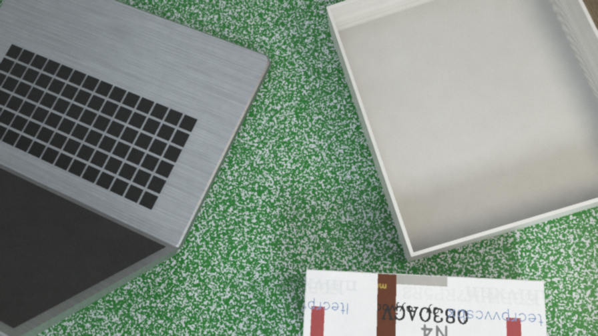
<question>What distance separates pixel 373,55 from the camera? Reply in plain English.</question>
<answer>The camera is 60.5 centimeters from pixel 373,55.</answer>
<question>Find the depth of the laptop located at 105,147. Reply in plain English.</question>
<answer>60.9 centimeters, roughly.</answer>
<question>What depth would a depth sensor at the camera report for pixel 273,191? Reply in plain English.</question>
<answer>I'd say 58.3 centimeters.</answer>
<question>Estimate the camera's range to pixel 450,13. Reply in plain English.</question>
<answer>Approximately 60.7 centimeters.</answer>
<question>How far does pixel 75,323 lie from the point of view of this shot? Reply in plain English.</question>
<answer>It's 57.4 centimeters away.</answer>
<question>How far apart, point to point, are pixel 273,191 and the laptop located at 105,147? Reply in plain English.</question>
<answer>Around 19.8 centimeters, point to point.</answer>
